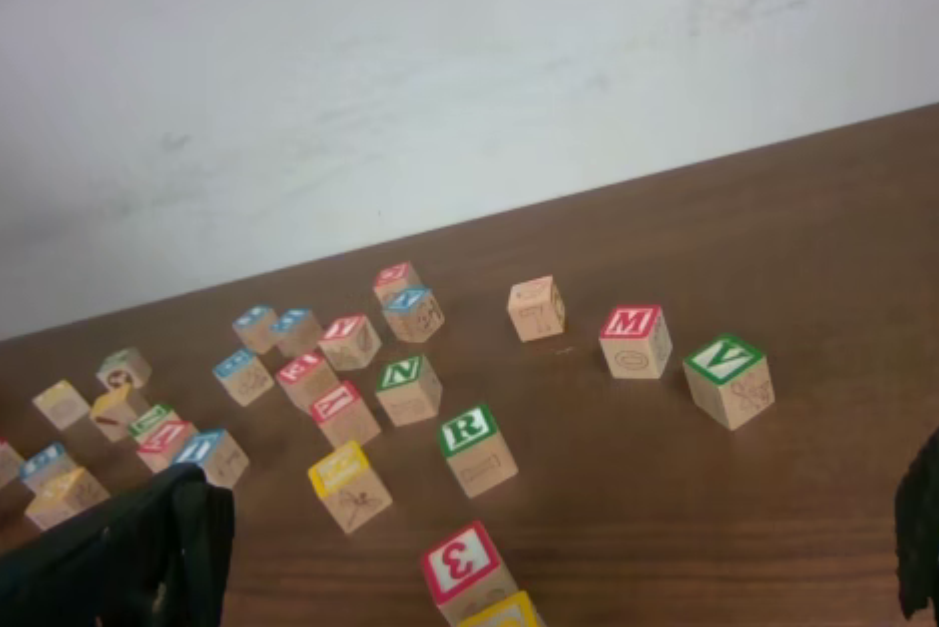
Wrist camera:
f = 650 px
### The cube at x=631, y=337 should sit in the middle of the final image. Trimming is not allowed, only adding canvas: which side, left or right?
right

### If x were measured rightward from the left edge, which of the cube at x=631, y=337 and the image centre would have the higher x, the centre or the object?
the object

